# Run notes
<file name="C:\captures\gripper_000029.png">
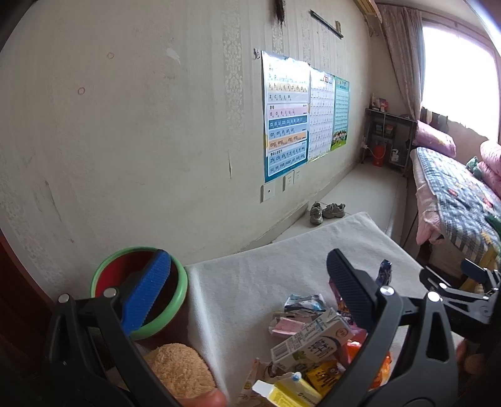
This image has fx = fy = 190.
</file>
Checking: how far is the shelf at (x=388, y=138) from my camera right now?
Around 199.5 centimetres.
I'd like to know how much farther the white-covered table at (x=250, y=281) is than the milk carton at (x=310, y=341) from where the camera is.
About 19.2 centimetres.
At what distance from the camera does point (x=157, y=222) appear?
Estimated at 55.7 centimetres.
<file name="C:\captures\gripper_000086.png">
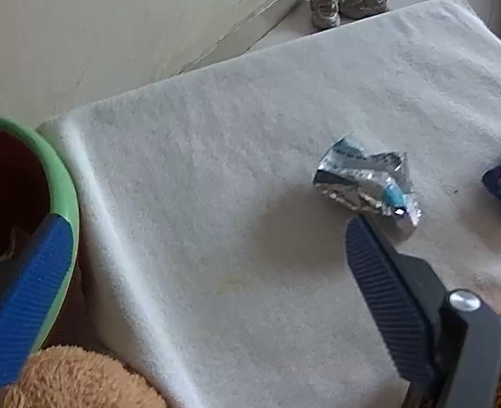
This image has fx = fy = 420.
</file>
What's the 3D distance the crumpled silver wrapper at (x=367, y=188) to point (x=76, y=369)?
Roughly 21.5 centimetres in a straight line.
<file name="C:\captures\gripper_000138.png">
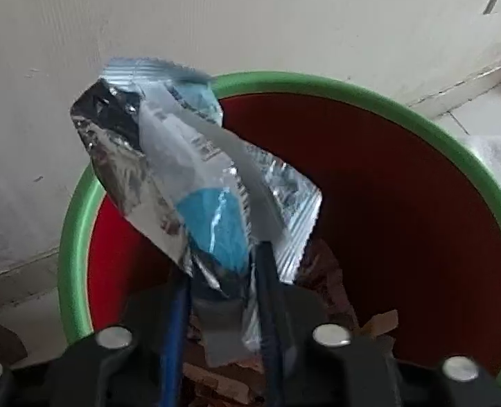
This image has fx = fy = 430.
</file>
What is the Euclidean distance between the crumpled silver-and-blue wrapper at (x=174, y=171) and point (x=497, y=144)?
I get 28.1 centimetres.
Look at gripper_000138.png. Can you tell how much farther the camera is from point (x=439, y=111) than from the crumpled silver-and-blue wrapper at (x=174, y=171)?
Roughly 80.6 centimetres.
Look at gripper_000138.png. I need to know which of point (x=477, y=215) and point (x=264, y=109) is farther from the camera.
I think point (x=264, y=109).
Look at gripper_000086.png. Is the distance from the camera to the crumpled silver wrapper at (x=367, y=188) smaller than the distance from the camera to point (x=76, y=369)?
Nope.
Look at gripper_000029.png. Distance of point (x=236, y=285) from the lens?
I'd say 36.9 centimetres.
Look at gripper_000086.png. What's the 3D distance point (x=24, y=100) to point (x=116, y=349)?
I get 47.3 centimetres.
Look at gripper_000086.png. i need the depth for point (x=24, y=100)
Depth: 54.2 centimetres.
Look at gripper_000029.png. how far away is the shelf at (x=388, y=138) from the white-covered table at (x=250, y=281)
Somewhere around 265.4 centimetres.
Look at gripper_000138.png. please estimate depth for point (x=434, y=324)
Its depth is about 26.6 centimetres.
